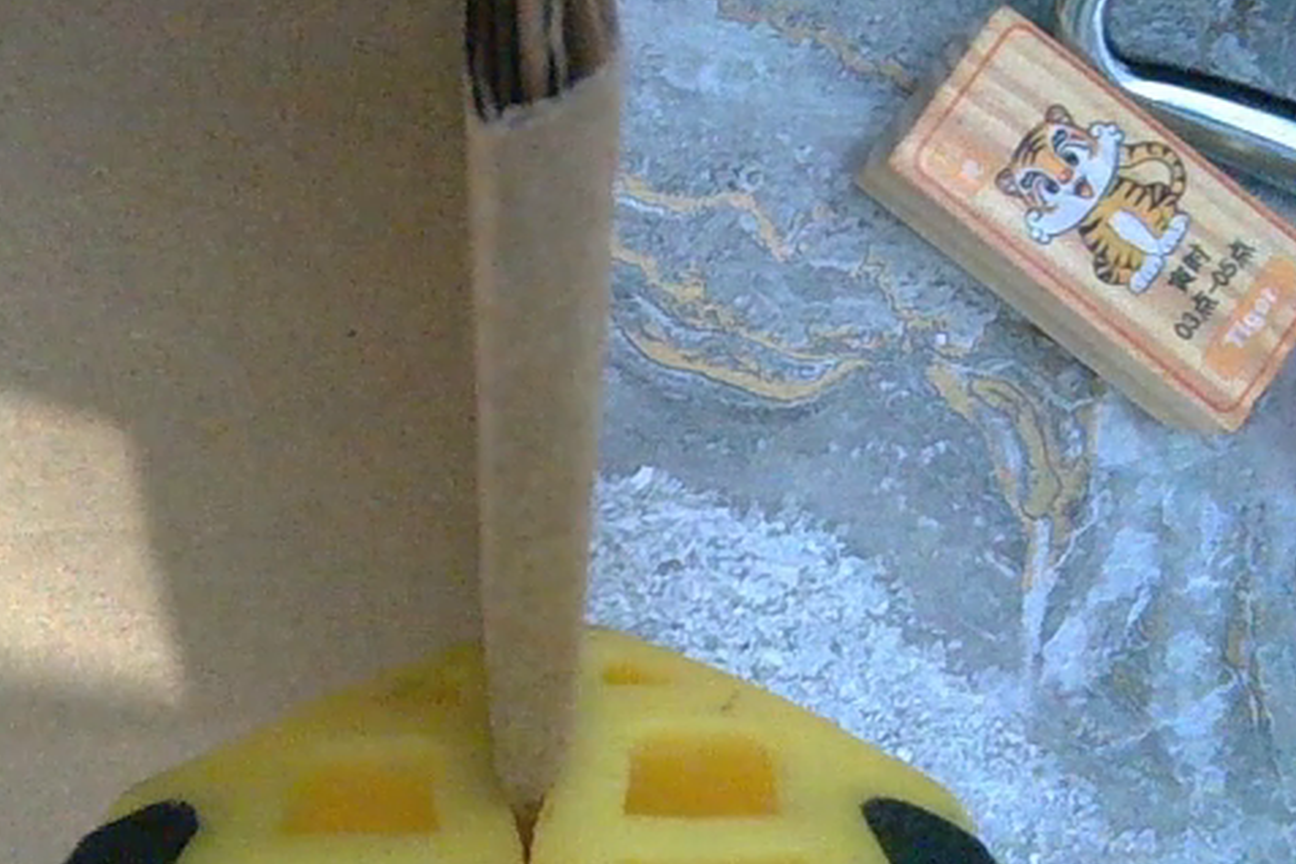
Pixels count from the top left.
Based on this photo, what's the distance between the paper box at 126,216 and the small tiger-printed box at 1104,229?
12.4 cm.
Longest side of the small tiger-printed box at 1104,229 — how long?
5.9 cm.
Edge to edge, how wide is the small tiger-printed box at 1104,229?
3.1 cm.
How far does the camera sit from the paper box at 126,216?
8.9 cm.
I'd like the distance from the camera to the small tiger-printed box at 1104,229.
14.2 cm.
